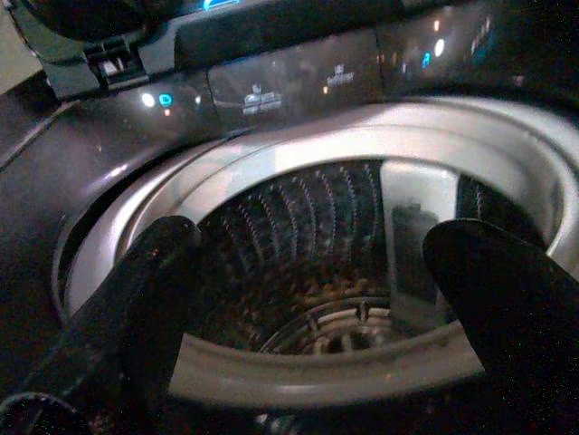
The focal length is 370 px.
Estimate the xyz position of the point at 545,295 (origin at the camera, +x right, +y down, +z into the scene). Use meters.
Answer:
(0.044, 0.014, 0.063)

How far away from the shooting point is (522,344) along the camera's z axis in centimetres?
6.8

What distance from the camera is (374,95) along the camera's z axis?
1.320ft

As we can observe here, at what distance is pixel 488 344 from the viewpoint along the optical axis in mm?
76

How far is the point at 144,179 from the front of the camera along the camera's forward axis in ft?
1.277

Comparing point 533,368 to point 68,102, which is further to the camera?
point 68,102

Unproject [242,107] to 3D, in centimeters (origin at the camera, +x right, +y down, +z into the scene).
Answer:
(-5.1, -11.3, 39.3)

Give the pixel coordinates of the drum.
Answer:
[298, 199]

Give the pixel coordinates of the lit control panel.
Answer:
(298,81)

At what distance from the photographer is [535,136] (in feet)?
1.127

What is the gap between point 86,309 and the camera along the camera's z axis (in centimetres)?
6.1

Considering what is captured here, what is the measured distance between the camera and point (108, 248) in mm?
311

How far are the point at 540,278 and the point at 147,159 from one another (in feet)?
1.256

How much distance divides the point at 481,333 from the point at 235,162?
1.285ft

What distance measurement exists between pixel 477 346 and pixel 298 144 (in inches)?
15.19

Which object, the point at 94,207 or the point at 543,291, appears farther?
the point at 94,207

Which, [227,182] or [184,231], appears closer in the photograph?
[184,231]

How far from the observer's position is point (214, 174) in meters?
0.450
